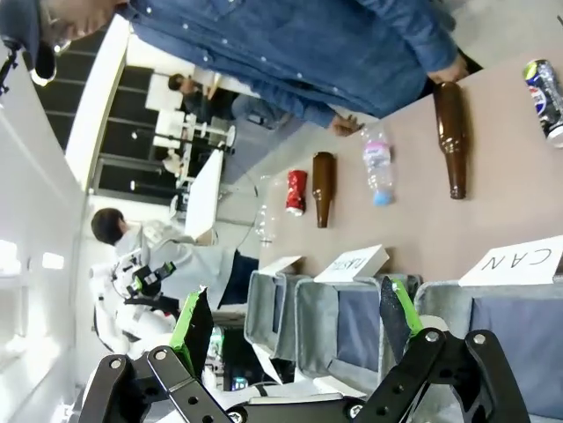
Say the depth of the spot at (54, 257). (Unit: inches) Around 140.6 inches.
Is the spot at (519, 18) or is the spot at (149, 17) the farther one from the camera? The spot at (519, 18) is deeper.
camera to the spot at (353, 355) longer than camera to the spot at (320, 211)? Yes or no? no
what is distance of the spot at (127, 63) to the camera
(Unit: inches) Around 185.9 inches.
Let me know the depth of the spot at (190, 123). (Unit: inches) 182.9 inches or so.
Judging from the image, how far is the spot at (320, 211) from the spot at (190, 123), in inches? It comes to 172.7 inches.
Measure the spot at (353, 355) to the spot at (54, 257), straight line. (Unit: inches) Close to 172.8 inches.
